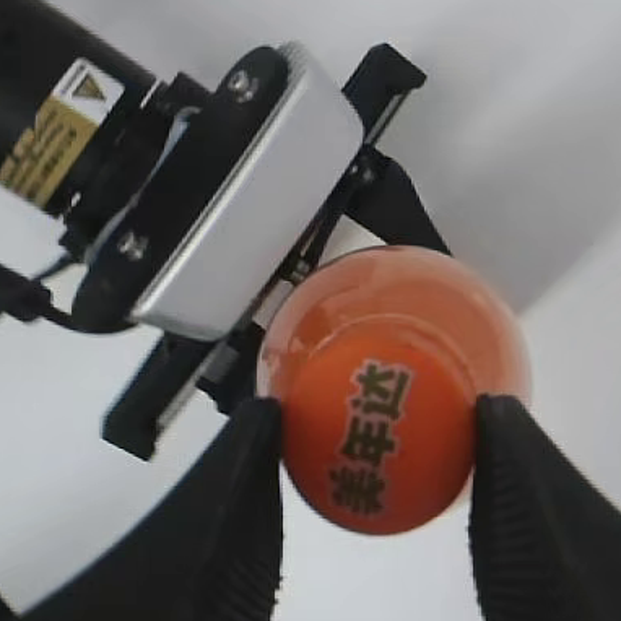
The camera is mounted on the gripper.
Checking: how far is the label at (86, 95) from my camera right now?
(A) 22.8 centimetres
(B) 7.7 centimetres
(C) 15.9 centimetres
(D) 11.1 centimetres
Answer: A
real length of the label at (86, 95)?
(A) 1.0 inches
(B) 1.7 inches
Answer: B
